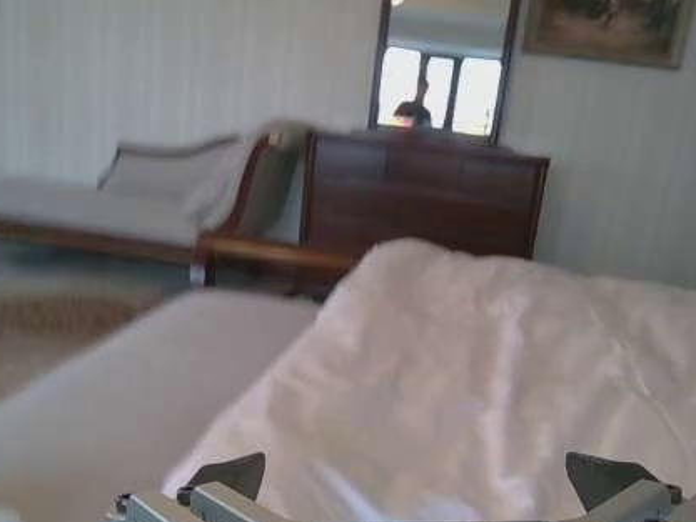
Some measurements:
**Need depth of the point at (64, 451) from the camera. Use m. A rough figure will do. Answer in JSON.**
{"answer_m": 0.89}

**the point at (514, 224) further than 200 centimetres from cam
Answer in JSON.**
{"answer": true}

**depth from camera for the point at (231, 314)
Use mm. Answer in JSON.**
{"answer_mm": 1566}

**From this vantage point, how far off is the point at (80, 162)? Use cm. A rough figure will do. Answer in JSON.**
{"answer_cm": 390}

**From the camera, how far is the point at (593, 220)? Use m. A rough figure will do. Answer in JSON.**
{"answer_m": 3.50}

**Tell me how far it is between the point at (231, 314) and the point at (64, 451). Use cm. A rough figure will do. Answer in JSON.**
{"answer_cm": 70}

